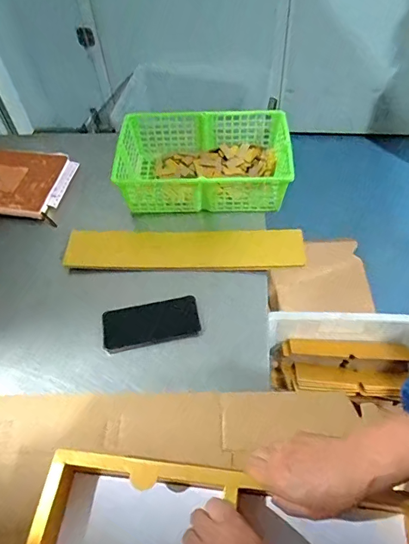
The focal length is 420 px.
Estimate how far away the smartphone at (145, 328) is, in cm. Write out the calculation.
Edge pixels: (102, 334), (198, 315)
Physical span parallel to the image plane ≈ 16.1 cm
Apparent span = √((198 - 102)² + (334 - 315)²) = 98 px
Distance from the camera = focal length × physical span / apparent span = 420 × 16.1 / 98 = 69.0 cm
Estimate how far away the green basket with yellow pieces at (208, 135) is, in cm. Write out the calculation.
Edge pixels: (111, 166), (294, 162)
Physical span parallel to the image plane ≈ 37.2 cm
Apparent span = √((294 - 111)² + (166 - 162)²) = 183 px
Distance from the camera = focal length × physical span / apparent span = 420 × 37.2 / 183 = 85.4 cm
